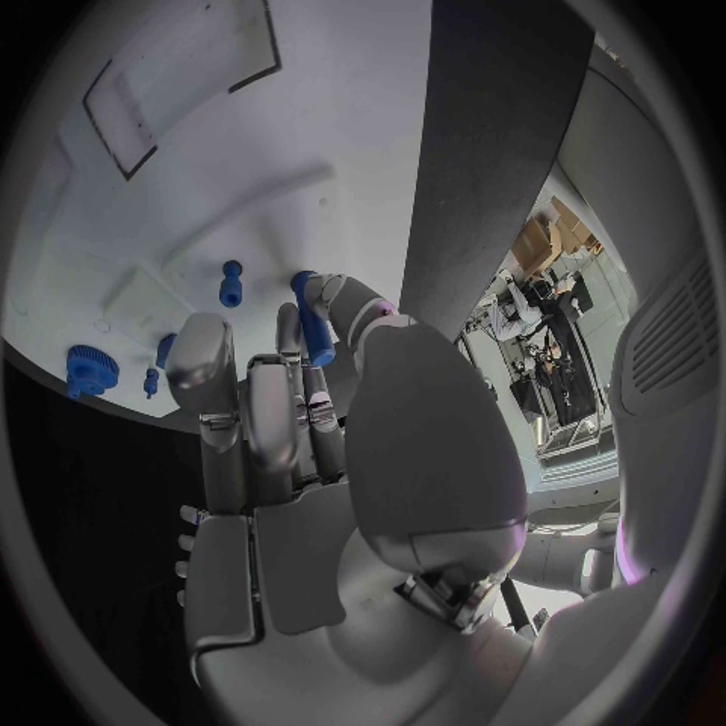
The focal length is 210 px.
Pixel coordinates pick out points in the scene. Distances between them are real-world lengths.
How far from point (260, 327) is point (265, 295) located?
0.034m

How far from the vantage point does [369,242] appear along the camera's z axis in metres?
0.135

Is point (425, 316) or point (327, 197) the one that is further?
point (425, 316)

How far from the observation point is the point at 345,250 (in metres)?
0.131

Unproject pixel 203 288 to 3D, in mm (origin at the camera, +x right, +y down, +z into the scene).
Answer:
(-100, -38, 104)

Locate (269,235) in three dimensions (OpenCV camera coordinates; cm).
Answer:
(-5.0, -5.7, 9.8)

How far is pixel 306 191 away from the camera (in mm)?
88

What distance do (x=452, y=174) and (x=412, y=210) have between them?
3.8 cm

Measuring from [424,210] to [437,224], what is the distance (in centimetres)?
2.1

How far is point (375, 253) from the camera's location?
0.477 ft

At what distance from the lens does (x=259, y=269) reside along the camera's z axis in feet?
0.372

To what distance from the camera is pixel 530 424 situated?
2399 mm

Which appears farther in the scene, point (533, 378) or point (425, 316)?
point (533, 378)

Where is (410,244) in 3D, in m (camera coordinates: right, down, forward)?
(0.043, -0.079, 0.156)

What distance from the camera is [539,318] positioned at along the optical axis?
6.393 feet

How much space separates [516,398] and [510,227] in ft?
10.599

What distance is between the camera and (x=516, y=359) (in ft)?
8.131

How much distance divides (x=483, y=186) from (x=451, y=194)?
0.104 feet

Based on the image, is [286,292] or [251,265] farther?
[286,292]

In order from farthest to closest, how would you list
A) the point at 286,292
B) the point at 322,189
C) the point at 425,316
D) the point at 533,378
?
the point at 533,378
the point at 425,316
the point at 286,292
the point at 322,189

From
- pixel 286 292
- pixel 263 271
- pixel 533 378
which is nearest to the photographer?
pixel 263 271

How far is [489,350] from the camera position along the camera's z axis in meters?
2.829

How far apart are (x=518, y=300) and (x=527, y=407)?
1277mm
